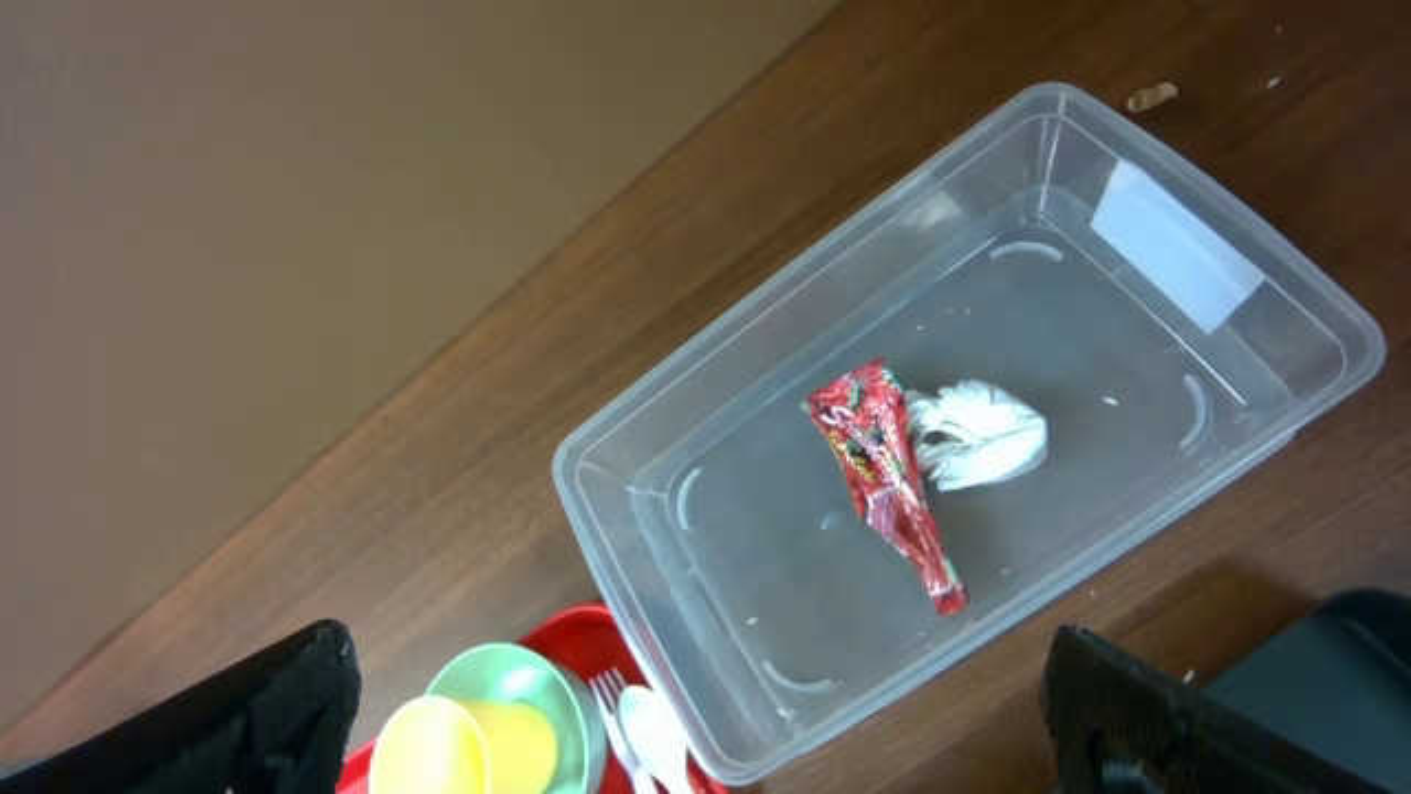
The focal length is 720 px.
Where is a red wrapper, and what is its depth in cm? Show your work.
Pixel: (887, 477)
Opposite edges: (842, 378), (960, 609)
Span in the image = √((960 − 842)² + (609 − 378)²) = 259 px
Actual span ≈ 13.5 cm
Distance from the camera = focal length × actual span / span in the image = 720 × 13.5 / 259 = 37.5 cm
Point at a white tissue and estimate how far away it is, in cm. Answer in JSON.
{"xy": [984, 431], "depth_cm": 36.9}
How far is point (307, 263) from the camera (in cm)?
43.7
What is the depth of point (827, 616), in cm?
39.6
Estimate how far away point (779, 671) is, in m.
0.40
